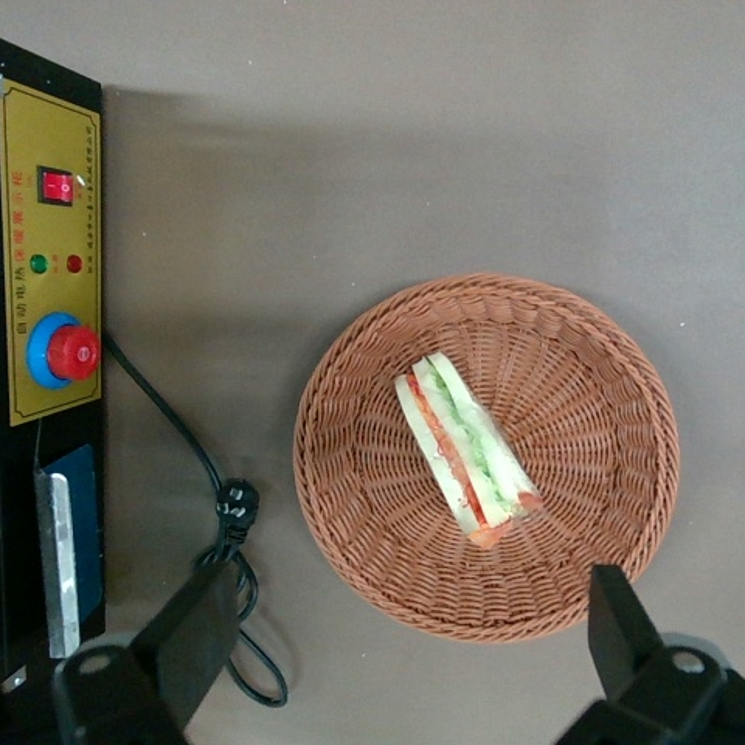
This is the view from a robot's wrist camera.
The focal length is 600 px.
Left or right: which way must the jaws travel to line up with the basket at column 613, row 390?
Easy: right.
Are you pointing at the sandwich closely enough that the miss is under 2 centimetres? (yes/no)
No
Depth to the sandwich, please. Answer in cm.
41.7 centimetres or so.
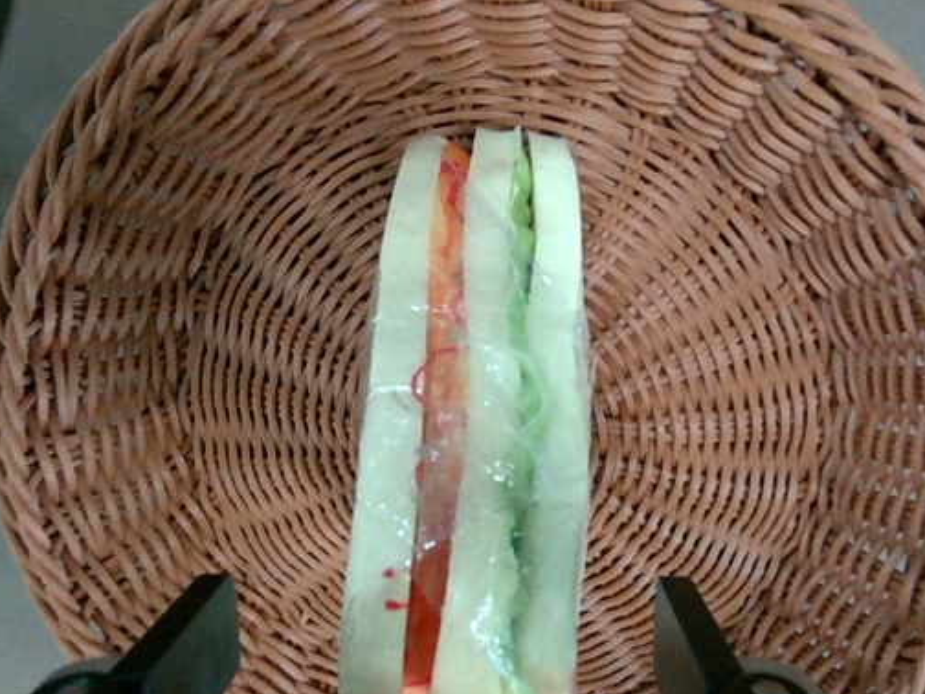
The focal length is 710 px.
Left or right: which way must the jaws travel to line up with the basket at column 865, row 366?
Easy: right.
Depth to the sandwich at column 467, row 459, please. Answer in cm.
14.7 centimetres or so.
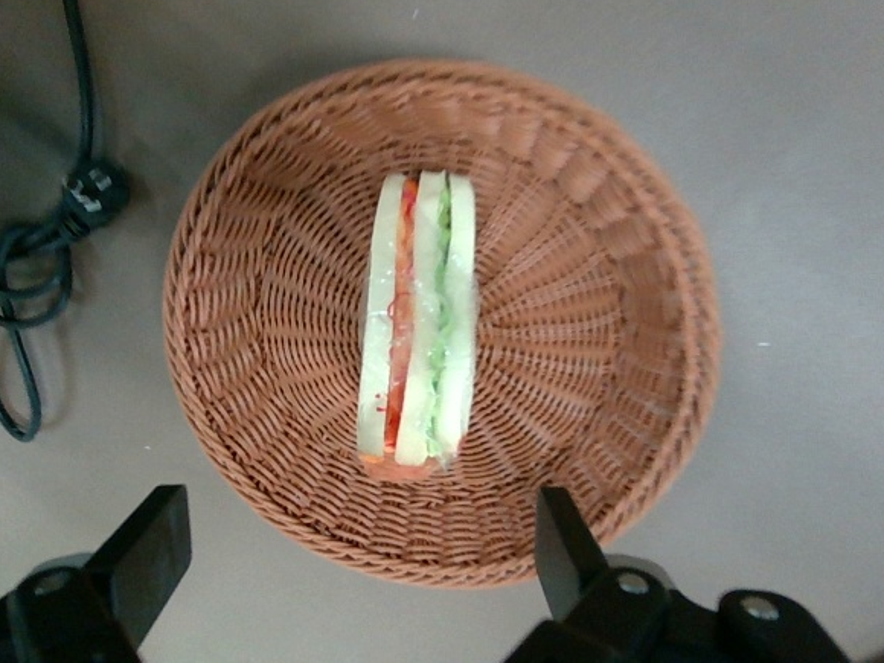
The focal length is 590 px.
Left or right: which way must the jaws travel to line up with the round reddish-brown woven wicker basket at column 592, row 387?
Easy: right.
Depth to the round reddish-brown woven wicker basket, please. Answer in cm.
34.3 centimetres or so.
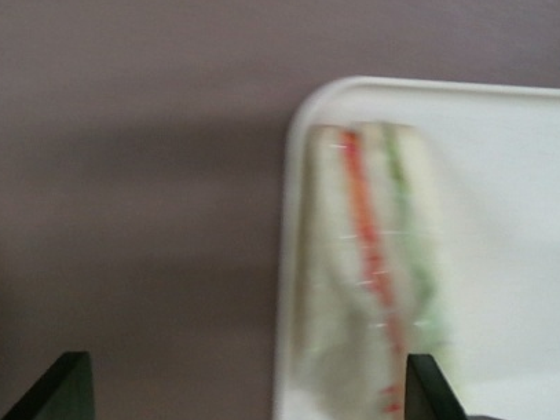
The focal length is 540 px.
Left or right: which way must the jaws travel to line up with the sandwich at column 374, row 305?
Easy: right.
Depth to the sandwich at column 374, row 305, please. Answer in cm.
26.4 centimetres or so.
